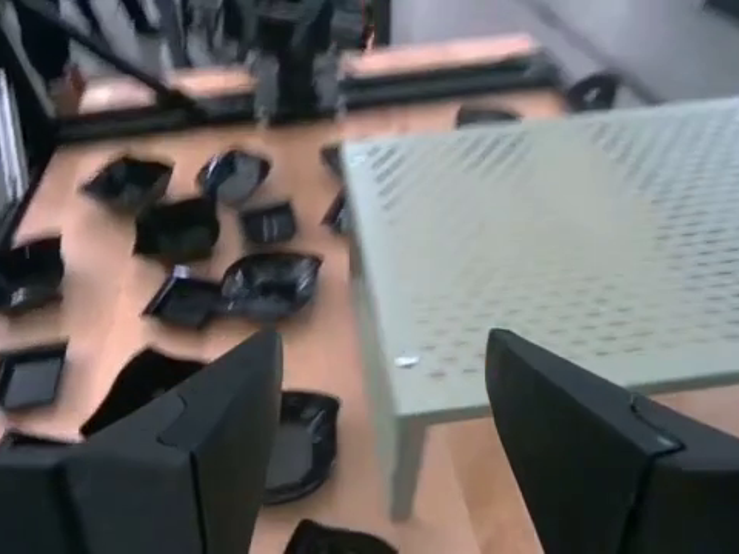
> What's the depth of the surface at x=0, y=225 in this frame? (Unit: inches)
It's roughly 21.7 inches from the lens.
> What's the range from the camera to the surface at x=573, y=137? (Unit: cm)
The surface at x=573, y=137 sits about 36.8 centimeters away.
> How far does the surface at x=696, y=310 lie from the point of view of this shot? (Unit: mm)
Roughly 268 millimeters from the viewpoint.
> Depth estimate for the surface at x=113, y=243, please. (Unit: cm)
It's about 52.2 centimeters away.
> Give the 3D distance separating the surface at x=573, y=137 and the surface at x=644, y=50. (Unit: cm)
269.3 centimeters
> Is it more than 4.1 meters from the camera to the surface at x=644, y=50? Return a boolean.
false
